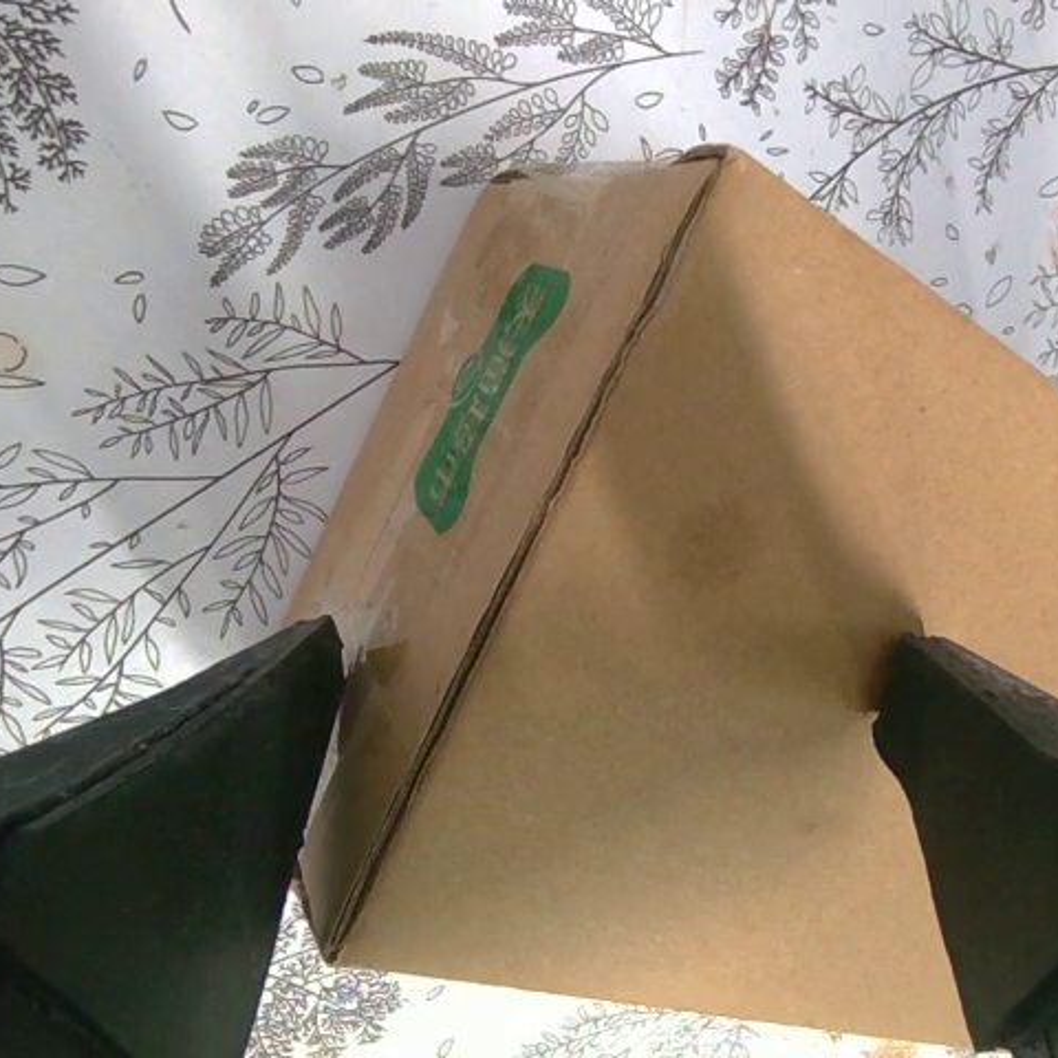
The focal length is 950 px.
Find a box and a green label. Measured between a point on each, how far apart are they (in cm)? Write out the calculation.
Box: pixel (721, 468), depth ≈ 12.3 cm
Green label: pixel (541, 292), depth ≈ 14.3 cm
Offset in the image plane ≈ 3.8 cm
Depth offset = 14.3 - 12.3 = 2.0 cm
Straight-line distance = √(offset in the image plane² + depth offset²) = √(3.8² + 2.0²) = 4.3 cm
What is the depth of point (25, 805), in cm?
7.8
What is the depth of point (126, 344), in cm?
17.7
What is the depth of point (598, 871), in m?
0.132
